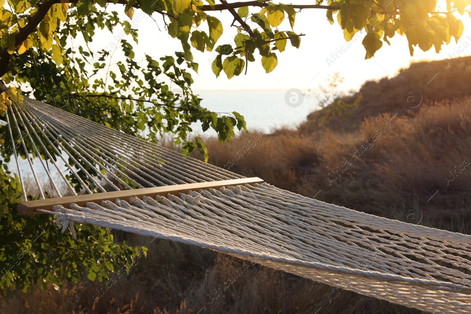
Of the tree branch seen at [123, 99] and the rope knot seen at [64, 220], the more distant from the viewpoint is the tree branch.
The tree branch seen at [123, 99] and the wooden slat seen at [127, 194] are 3 ft apart.
